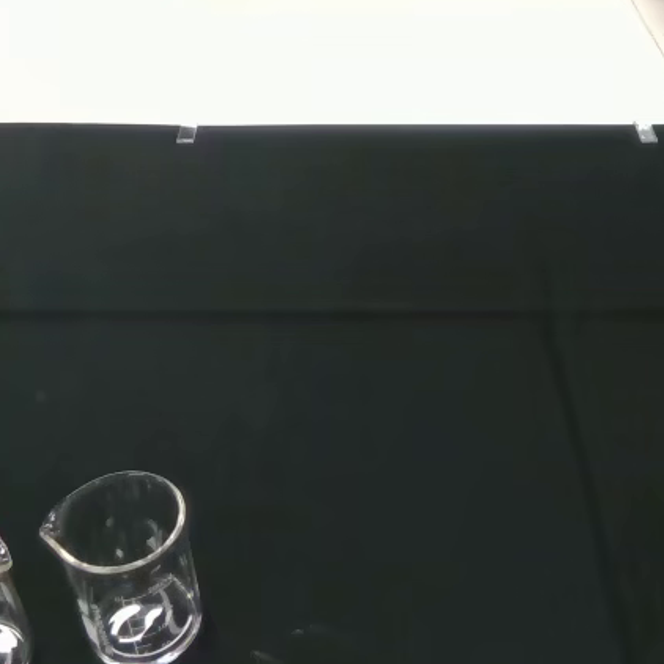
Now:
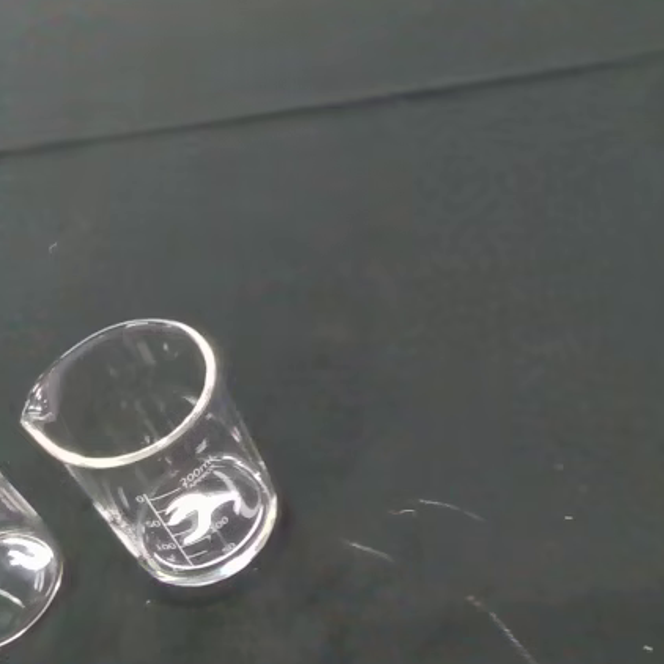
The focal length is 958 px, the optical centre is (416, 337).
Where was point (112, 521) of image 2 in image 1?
[87, 614]
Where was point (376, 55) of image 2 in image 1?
[311, 280]
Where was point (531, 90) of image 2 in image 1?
[423, 326]
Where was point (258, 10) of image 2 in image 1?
[223, 227]
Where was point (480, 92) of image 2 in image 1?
[386, 321]
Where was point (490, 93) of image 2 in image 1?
[393, 324]
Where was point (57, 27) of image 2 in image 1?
[55, 213]
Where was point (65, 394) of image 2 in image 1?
[70, 519]
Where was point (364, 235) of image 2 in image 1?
[287, 419]
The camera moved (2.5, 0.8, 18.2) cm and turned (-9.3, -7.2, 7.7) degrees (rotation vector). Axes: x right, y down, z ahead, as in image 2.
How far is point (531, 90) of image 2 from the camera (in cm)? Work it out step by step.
Match in image 1: (423, 326)
Lens distortion: small
Corrected for the turn = (423, 326) rotated by (9.3, 7.2, -7.7) degrees = (533, 159)
Parallax in y = 159 − 90 = 69 px
Pixels from centre = 159 − 337 = -178 px
Depth = (focal length × move down − pixels from centre × move ahead) / parallax = (958 × 0.8 − (-178) × 18.2) / 69 = (766.4 − (-3239.6)) / 69 = 4006 / 69 = 58.1 cm
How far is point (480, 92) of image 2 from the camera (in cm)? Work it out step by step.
Match in image 1: (386, 321)
Lens distortion: small
Corrected for the turn = (386, 321) rotated by (9.3, 7.2, -7.7) degrees = (495, 160)
Parallax in y = 160 − 92 = 68 px
Pixels from centre = 160 − 337 = -177 px
Depth = (focal length × move down − pixels from centre × move ahead) / parallax = (958 × 0.8 − (-177) × 18.2) / 68 = (766.4 − (-3221.4)) / 68 = 3987.8 / 68 = 58.6 cm
